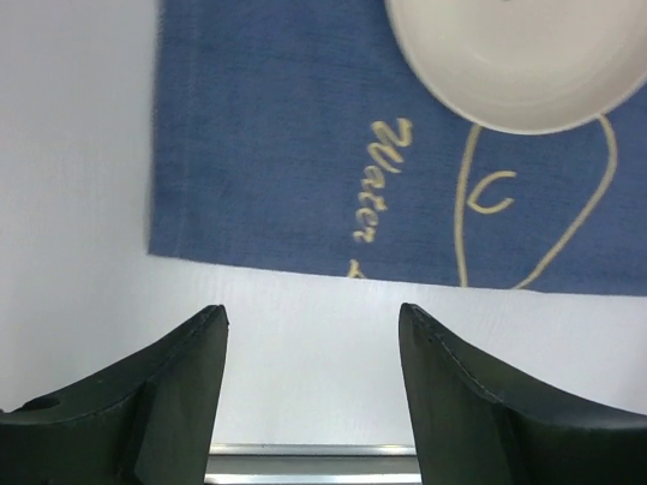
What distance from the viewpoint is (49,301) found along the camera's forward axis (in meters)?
0.31

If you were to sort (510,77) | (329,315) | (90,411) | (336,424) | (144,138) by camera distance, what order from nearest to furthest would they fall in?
1. (90,411)
2. (144,138)
3. (510,77)
4. (329,315)
5. (336,424)

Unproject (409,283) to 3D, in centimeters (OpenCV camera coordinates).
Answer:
(6.3, 3.1, 34.6)

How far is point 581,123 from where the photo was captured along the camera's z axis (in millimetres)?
301

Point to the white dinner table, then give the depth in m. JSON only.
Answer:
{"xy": [39, 208], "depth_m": 0.288}

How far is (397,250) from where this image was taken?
33.5 centimetres

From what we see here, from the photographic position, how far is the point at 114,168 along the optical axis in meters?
0.29

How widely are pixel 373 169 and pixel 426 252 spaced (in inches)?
2.86

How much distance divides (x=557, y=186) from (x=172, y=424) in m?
0.33

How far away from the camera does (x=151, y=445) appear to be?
0.08 meters

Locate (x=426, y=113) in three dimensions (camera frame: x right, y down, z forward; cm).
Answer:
(6.7, -8.4, 30.9)

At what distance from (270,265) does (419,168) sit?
12.0 centimetres

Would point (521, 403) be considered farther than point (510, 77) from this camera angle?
No

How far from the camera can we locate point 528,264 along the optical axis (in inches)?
13.98

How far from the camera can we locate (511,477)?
64 mm

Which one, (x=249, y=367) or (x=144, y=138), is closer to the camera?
(x=144, y=138)

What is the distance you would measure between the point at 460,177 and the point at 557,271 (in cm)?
11.4

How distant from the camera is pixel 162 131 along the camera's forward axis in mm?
284
